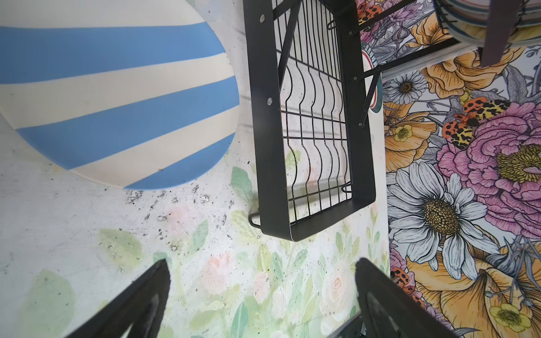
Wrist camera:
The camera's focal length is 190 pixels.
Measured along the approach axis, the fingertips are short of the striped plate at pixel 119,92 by 0.126 m.
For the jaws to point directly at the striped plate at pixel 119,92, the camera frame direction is up.
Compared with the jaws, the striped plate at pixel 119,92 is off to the left.
